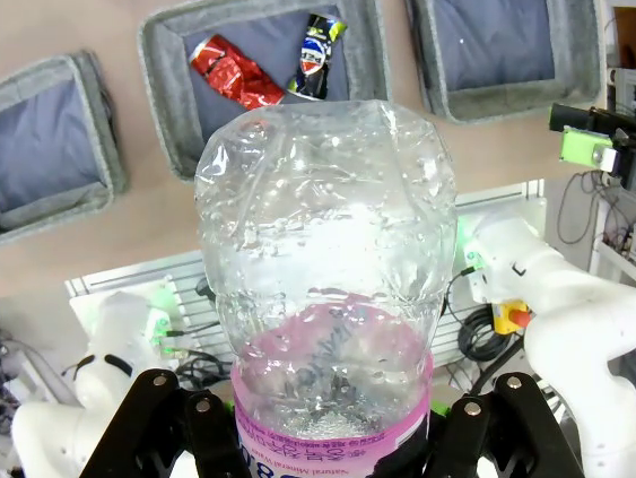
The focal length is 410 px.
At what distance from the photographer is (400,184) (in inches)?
3.45

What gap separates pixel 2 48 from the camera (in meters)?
0.432

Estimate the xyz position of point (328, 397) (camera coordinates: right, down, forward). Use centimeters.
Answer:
(0.2, 3.4, 8.5)

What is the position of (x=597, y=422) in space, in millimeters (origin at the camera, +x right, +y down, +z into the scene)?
(396, 256, 446)

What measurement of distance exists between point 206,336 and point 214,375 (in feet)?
0.349

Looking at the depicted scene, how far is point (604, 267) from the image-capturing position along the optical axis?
1784 millimetres

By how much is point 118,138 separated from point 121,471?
0.546 metres

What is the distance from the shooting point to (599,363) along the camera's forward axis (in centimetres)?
47.2

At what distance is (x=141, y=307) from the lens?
0.774 m

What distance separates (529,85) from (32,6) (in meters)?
0.760

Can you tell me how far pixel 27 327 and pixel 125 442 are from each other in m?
2.106

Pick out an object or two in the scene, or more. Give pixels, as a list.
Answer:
- clear plastic bottle (328, 255)

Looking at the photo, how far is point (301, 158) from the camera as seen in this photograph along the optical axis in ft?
0.288

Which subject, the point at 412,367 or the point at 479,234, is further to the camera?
the point at 479,234

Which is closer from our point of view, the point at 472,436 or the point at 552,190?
the point at 472,436

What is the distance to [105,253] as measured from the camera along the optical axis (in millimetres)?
600

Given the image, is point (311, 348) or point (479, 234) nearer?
point (311, 348)

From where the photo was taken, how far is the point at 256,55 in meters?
0.504
